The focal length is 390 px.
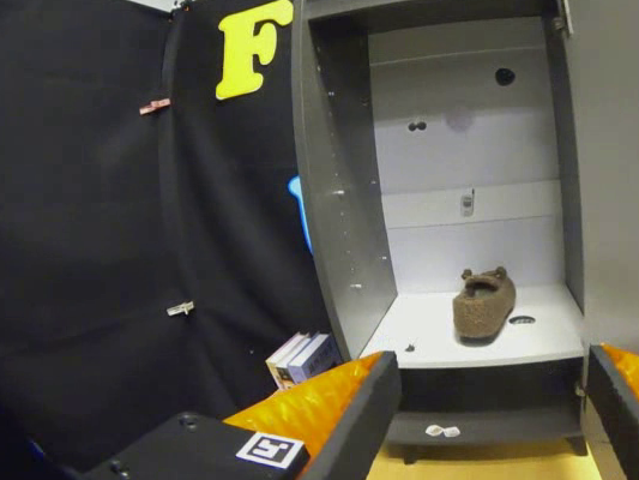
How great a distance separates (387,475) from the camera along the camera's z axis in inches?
24.41

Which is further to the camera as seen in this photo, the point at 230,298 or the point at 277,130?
the point at 230,298

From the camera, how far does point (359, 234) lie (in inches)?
24.76

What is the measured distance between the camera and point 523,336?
51.0 cm

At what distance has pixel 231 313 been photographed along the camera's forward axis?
116.6 cm

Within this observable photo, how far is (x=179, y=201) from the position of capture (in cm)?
111.9

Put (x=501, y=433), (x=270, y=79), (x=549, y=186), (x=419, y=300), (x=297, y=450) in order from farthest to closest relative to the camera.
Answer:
1. (x=270, y=79)
2. (x=419, y=300)
3. (x=549, y=186)
4. (x=501, y=433)
5. (x=297, y=450)

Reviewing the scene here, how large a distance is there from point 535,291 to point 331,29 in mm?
641

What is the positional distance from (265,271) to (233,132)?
421mm

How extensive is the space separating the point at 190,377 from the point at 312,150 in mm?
1020

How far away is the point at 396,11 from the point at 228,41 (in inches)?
25.97

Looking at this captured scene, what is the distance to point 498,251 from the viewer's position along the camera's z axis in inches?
27.60

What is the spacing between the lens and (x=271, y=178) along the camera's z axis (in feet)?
3.28

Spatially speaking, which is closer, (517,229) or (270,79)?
(517,229)

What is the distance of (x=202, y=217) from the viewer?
111.9 cm

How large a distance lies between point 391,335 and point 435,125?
1.431 ft

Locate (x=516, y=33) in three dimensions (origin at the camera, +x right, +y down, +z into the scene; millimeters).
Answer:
(327, -440, 559)

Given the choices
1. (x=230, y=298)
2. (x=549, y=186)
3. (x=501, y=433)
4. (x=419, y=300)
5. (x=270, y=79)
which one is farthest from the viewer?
(x=230, y=298)

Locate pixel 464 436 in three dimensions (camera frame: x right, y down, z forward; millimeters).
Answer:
(193, 378, 548)

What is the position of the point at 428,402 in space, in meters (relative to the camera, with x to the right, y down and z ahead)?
(0.170, 0.353, 0.667)

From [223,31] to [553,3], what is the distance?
88.2 centimetres

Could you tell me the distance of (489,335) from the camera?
1.699ft

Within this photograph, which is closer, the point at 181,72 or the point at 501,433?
the point at 501,433
